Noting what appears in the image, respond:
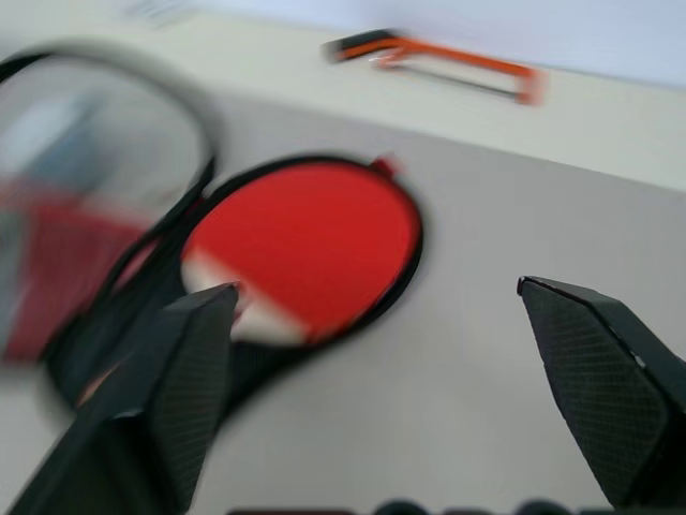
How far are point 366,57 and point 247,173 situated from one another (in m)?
0.286

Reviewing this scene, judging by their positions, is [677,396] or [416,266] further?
[416,266]

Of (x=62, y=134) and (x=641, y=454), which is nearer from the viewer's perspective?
(x=641, y=454)

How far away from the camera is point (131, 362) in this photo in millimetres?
66

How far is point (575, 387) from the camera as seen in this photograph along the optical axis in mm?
81

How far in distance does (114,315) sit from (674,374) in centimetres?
29.6

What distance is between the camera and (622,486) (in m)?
0.067

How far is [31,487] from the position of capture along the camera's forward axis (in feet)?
0.169

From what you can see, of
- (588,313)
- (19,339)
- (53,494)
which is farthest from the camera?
(19,339)

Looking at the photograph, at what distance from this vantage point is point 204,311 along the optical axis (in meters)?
0.080

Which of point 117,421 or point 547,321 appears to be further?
point 547,321

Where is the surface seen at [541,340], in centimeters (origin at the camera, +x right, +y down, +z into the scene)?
(4.7, 2.0, 9.5)

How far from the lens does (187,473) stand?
0.069 m

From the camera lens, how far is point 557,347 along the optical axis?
3.44 inches

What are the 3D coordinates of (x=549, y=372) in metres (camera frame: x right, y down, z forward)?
(0.047, 0.026, 0.092)

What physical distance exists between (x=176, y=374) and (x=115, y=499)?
1.8cm

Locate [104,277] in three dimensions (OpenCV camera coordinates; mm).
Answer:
(-163, 16, 298)

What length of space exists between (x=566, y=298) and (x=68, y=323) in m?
0.298

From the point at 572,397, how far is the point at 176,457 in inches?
2.88

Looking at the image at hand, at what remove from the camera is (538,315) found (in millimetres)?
97

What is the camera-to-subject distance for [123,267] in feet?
0.988

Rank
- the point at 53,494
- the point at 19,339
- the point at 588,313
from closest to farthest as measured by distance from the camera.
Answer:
the point at 53,494, the point at 588,313, the point at 19,339
